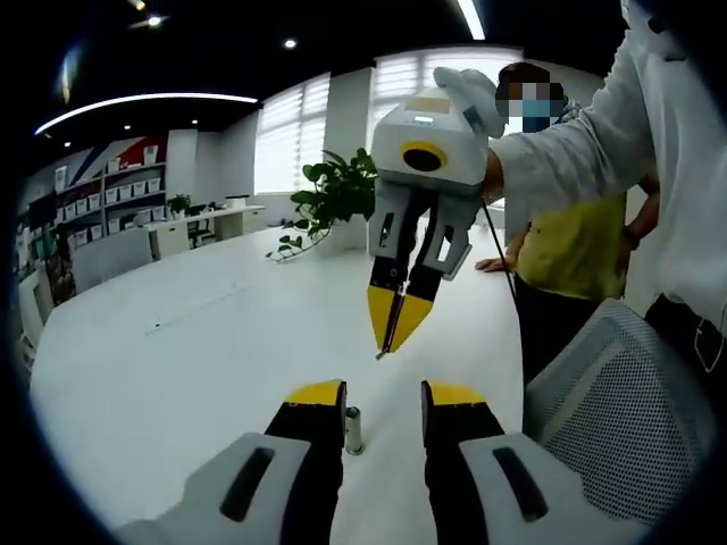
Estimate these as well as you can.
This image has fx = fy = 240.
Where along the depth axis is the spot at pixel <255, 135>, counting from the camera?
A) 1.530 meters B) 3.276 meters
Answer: B)
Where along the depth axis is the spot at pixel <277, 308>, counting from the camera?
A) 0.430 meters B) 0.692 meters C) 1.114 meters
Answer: A)
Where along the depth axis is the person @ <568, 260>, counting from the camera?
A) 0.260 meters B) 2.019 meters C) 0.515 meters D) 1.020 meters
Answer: C)
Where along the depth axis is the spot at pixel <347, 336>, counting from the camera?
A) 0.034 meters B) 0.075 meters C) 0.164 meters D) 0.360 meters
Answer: D)
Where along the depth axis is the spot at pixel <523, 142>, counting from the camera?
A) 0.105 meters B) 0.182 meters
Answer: B)
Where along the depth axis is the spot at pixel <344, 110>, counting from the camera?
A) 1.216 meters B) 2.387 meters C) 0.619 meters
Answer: B)
